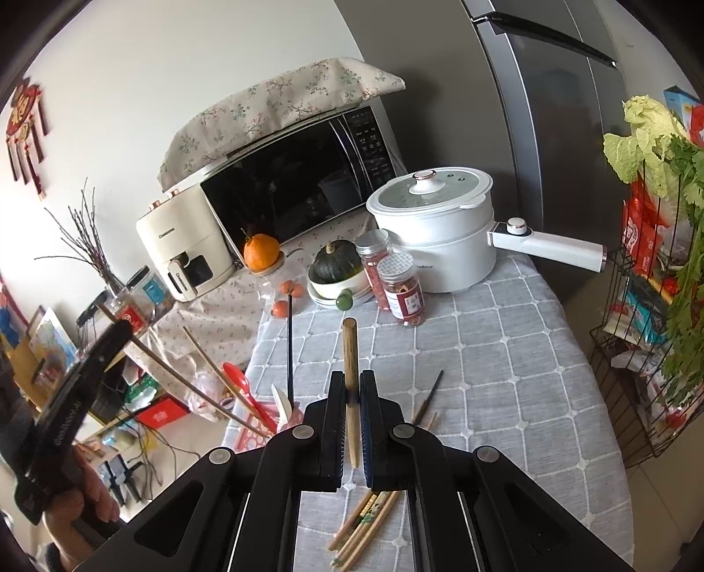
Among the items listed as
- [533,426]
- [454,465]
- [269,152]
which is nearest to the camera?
[454,465]

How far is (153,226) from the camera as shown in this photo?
1.783 ft

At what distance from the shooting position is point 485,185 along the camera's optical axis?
1.205 feet

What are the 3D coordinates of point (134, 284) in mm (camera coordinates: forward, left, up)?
(614, 657, 76)

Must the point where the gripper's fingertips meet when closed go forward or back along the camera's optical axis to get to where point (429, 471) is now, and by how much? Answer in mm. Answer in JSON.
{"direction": "back", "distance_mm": 73}

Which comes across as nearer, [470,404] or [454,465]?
[454,465]

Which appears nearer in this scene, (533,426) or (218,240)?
(533,426)

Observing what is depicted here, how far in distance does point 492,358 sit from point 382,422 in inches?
13.18

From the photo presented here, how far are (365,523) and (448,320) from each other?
1.098ft

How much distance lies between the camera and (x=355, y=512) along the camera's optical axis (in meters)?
0.26

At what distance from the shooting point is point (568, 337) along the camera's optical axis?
0.31m

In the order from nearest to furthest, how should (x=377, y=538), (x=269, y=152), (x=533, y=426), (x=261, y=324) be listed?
(x=377, y=538) → (x=533, y=426) → (x=269, y=152) → (x=261, y=324)

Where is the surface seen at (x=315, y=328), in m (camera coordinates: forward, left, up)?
(0.548, 0.079, -0.037)

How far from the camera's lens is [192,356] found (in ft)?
2.37

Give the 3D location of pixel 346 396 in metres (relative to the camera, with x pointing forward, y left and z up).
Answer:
(0.111, 0.003, -0.037)

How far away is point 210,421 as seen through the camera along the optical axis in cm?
86.8

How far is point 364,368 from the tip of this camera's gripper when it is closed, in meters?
0.31

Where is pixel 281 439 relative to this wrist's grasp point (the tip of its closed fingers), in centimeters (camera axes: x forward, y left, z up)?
(-5.7, 2.3, -0.2)

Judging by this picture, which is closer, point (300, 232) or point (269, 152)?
point (269, 152)

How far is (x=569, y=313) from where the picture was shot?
636 millimetres

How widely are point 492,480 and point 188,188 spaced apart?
792mm

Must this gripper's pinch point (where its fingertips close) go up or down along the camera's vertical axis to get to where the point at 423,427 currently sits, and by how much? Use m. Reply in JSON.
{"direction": "down", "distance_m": 0.115}

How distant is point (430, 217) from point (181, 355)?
771 millimetres

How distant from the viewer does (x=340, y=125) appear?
0.52 metres

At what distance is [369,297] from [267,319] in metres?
0.27

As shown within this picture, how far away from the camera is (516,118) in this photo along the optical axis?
1.178ft

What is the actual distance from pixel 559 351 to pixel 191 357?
0.91m
